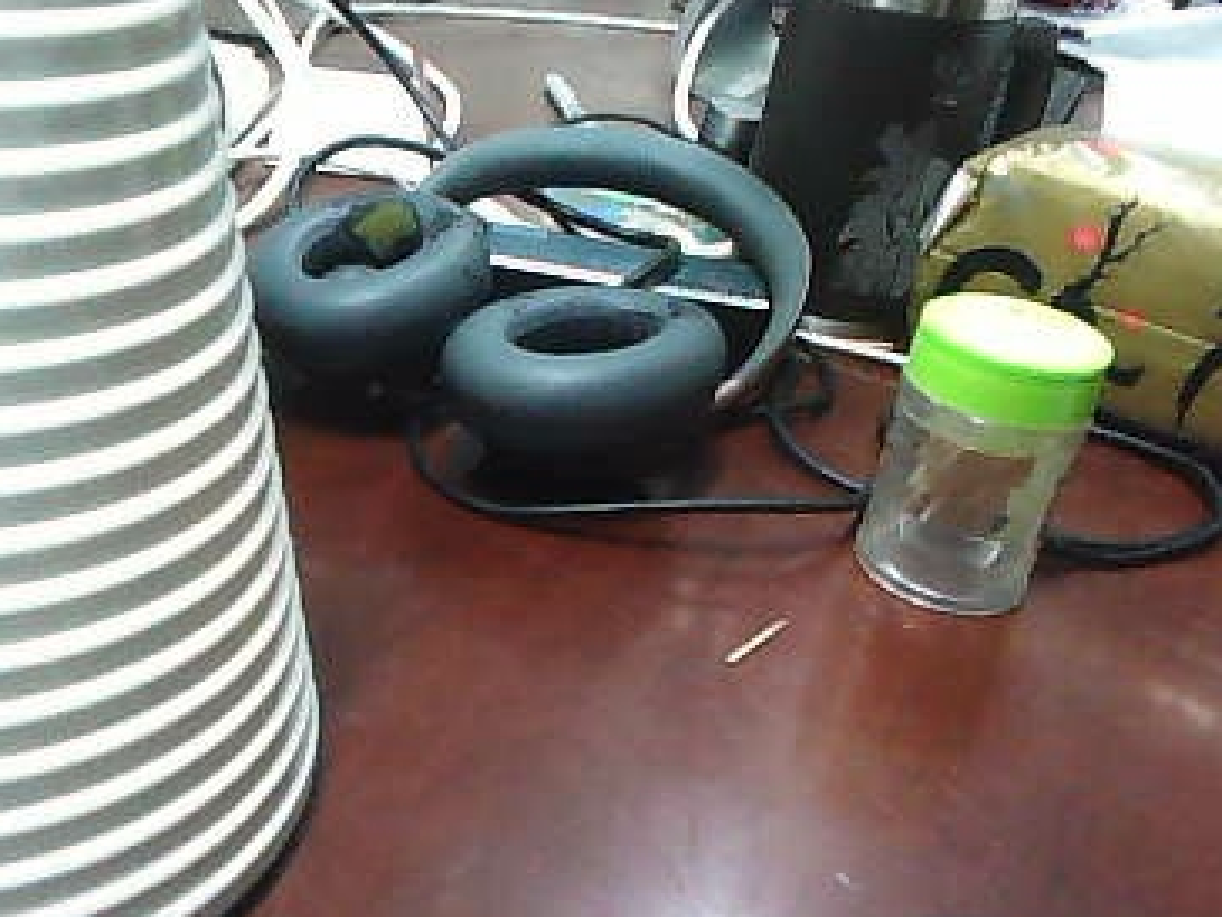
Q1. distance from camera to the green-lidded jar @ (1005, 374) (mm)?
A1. Roughly 400 mm.

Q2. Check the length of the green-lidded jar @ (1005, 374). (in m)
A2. I'd guess 0.090 m.

